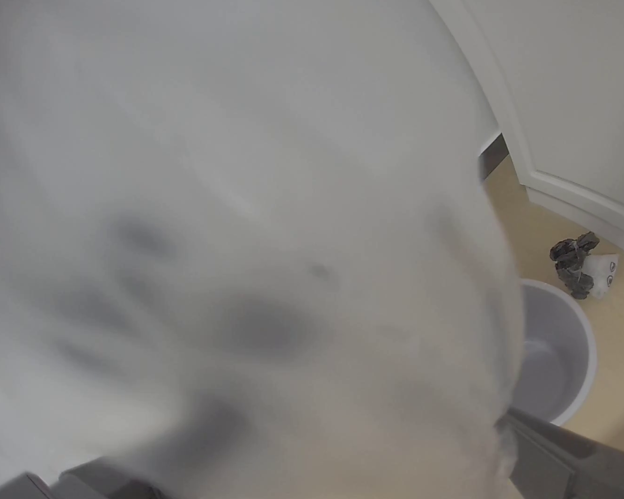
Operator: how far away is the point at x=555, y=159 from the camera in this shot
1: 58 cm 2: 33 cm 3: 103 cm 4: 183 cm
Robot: 2: 33 cm
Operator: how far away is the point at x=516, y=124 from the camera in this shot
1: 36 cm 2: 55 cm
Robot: 1: 36 cm
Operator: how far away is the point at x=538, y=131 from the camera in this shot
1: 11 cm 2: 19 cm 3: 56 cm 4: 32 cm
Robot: 4: 32 cm
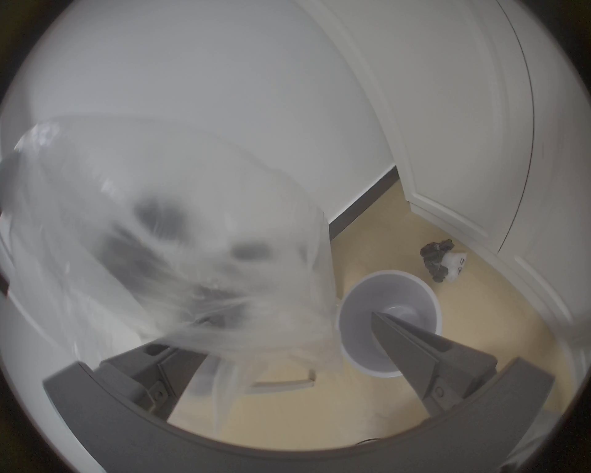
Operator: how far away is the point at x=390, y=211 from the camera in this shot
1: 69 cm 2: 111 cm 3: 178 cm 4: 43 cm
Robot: 1: 69 cm
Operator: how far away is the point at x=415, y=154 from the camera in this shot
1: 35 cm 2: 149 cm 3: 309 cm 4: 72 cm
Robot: 1: 35 cm
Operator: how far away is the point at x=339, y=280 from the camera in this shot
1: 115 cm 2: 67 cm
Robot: 2: 67 cm
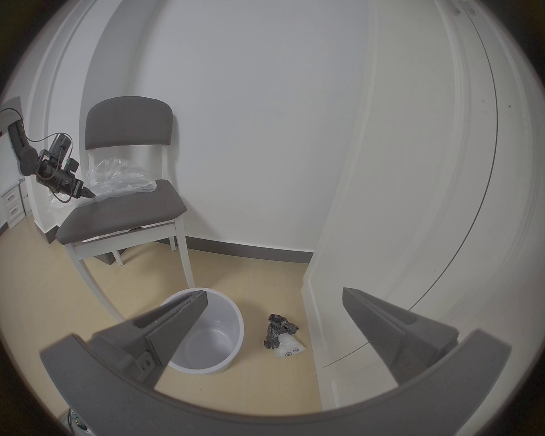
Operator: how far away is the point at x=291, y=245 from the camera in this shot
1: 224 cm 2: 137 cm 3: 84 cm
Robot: 3: 84 cm
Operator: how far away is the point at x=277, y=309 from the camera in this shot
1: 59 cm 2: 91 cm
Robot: 1: 59 cm
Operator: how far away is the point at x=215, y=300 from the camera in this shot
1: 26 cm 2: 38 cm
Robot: 2: 38 cm
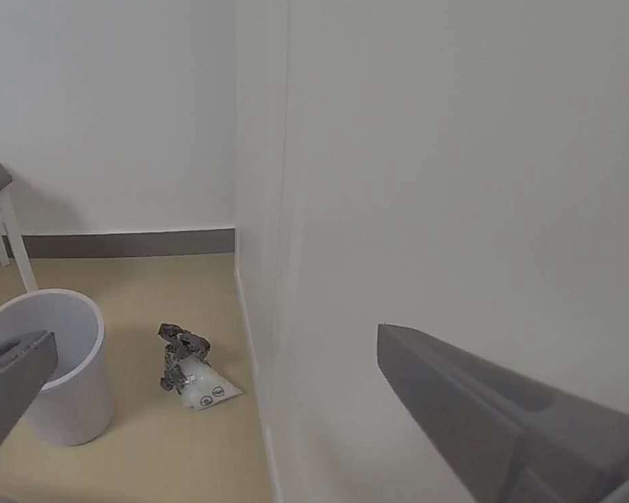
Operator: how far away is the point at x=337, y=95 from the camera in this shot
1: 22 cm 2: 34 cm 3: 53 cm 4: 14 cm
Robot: 1: 22 cm
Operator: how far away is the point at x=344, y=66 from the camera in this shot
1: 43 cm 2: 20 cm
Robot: 2: 20 cm
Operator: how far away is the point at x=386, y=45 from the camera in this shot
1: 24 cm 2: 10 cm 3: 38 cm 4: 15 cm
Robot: 4: 15 cm
